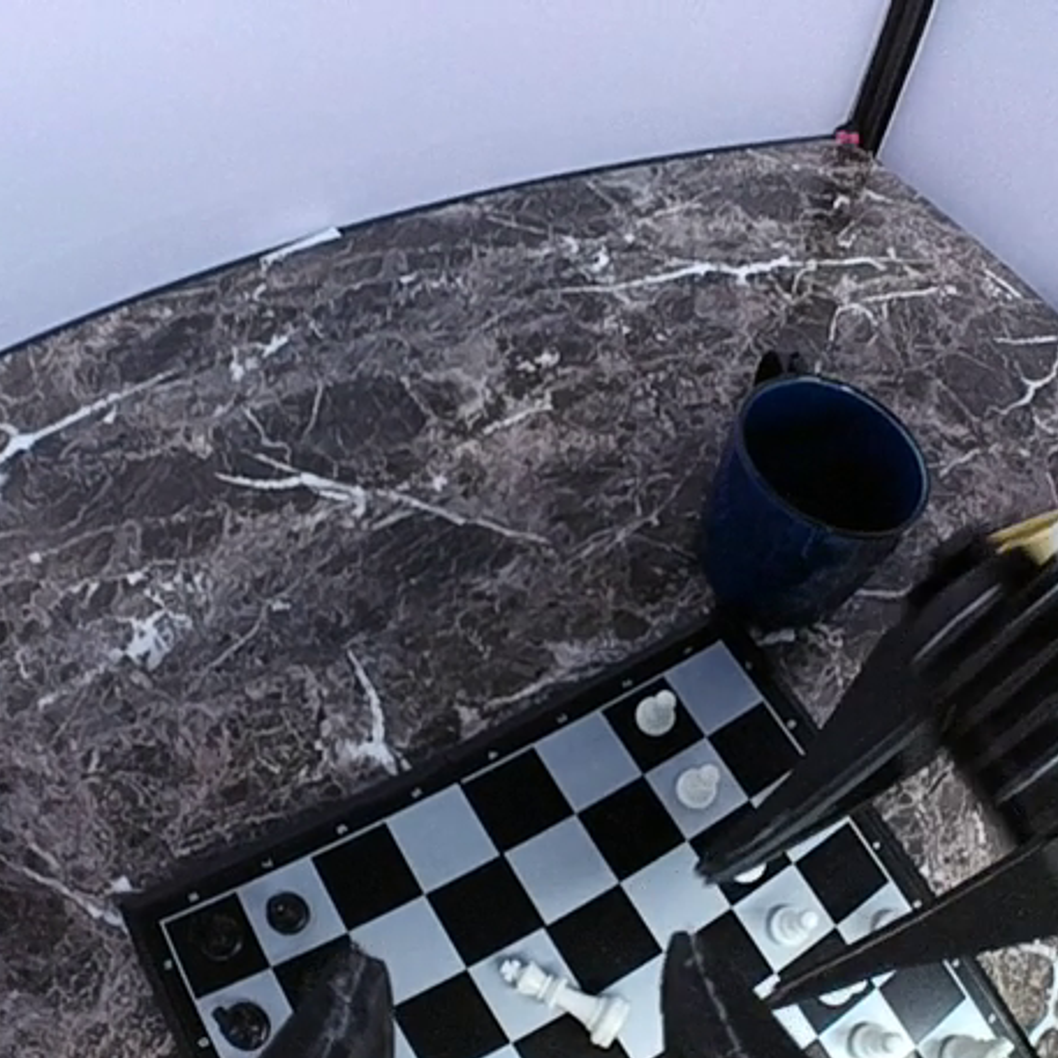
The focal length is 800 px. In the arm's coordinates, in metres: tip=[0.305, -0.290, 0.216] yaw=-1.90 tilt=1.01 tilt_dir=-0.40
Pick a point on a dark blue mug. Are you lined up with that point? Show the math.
Dark blue mug: at (816, 487)
Spot straight below the gripper: (473, 1012)
Offset right in the image ≈ 0.166 m
Offset up in the image ≈ 0.231 m
Image right, in the arm's axes = (cos(yaw), sin(yaw)) = (cos(-1.90), sin(-1.90)) = (-0.323, -0.946)
Image up, in the arm's axes = (-sin(yaw), cos(yaw)) = (0.946, -0.323)
Move = offset right * image right + offset up * image up = 0.166 * (-0.323, -0.946) + 0.231 * (0.946, -0.323) = (0.165, -0.232) m
New position = tip + move = (0.305, -0.290) + (0.165, -0.232) = (0.470, -0.522) m
Distance to move = sqrt(0.165^2 + (-0.232)^2) = 0.285 m
Lined up (within 0.02 m)? 0.285 >= 0.02, so no
